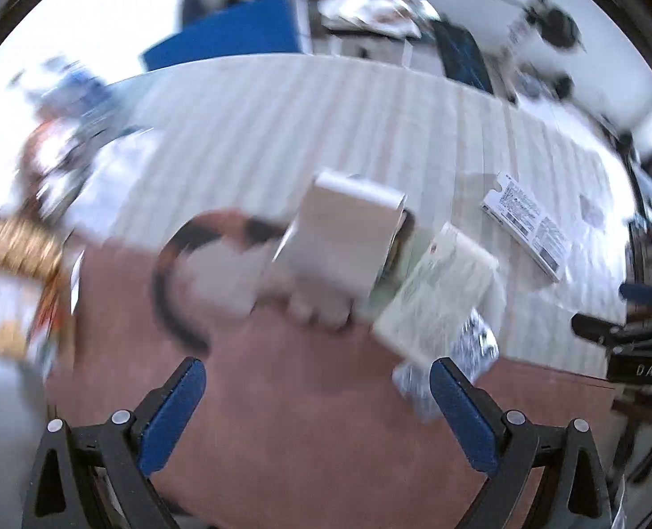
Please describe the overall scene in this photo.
A gripper with blue pads reaches toward a cluttered table that has a striped covering and a reddish-brown area in front. Several blurry items lie on it, including a pale boxy object, a dark curved strip, crinkled silvery packaging and a white ticket-shaped piece with black print.

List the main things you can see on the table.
There is a pale boxy object, a dark curved strip, a whitish flat packet, crinkled silvery packaging, a white printed ticket-shaped piece and a pile of shiny packages.

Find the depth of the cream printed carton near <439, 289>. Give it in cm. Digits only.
25.6

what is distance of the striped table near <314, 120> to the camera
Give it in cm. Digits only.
33.1

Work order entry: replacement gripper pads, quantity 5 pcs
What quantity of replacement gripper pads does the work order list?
5 pcs

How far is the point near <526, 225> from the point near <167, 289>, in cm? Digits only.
43.4

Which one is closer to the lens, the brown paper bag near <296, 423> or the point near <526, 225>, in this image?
brown paper bag

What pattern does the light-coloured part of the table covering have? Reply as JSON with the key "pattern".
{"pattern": "stripes"}

